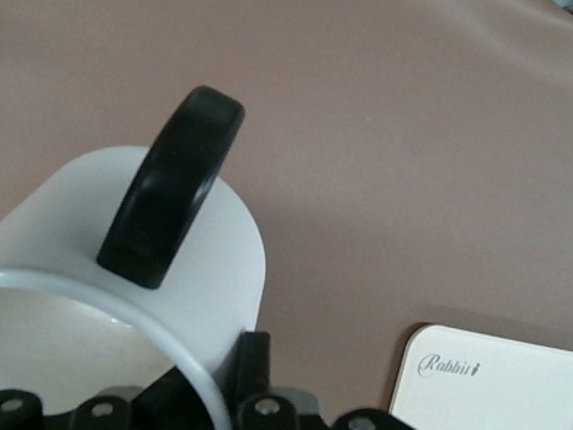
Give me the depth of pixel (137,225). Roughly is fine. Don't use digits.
twelve centimetres
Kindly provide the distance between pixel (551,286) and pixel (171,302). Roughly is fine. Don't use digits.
sixty-nine centimetres
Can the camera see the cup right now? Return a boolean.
true
